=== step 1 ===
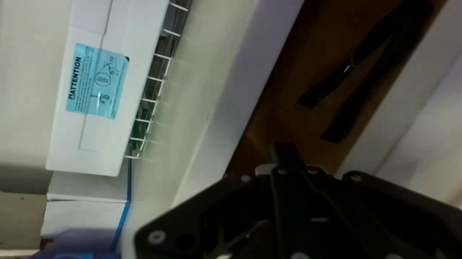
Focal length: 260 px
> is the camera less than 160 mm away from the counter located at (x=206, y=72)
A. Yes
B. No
B
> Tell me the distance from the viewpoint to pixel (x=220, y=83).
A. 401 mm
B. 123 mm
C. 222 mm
C
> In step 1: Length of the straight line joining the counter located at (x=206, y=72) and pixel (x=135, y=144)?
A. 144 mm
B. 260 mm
B
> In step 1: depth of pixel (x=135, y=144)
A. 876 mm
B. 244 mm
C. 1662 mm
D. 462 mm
D
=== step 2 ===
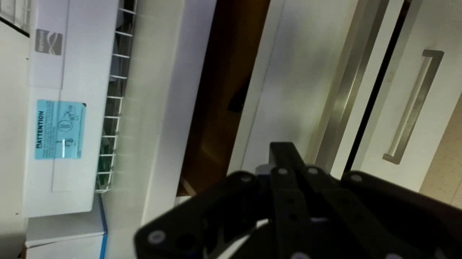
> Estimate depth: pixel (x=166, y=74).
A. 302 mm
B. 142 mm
A
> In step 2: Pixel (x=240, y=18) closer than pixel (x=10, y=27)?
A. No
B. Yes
B
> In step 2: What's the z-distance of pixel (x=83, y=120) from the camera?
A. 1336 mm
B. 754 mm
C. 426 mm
C
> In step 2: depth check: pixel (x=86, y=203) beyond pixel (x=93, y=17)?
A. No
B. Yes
B
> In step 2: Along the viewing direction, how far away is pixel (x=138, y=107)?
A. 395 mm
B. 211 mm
A
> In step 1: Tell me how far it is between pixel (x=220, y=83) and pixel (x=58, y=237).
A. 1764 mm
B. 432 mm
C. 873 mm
B
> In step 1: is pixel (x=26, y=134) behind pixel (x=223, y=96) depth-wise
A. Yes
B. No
A
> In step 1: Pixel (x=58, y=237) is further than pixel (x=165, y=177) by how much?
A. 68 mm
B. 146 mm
B
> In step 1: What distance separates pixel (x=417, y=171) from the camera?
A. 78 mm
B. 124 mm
B
